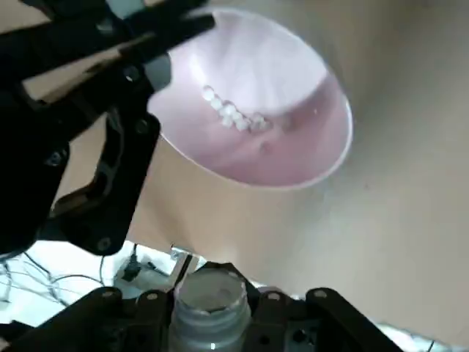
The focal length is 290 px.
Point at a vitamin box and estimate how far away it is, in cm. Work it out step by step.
Position in the image: (211, 290)
Endpoints: (173, 309), (250, 309)
Size in pixels = 250 - 173 = 77 px
Real size ~ 2.7 cm
Depth = focal length * real size / size in pixels = 290 * 2.7 / 77 = 10.2 cm
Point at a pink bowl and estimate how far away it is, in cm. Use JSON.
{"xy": [256, 110], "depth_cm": 21.3}
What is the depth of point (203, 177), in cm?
45.5
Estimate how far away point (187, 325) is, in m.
0.094
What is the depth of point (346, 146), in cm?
15.3
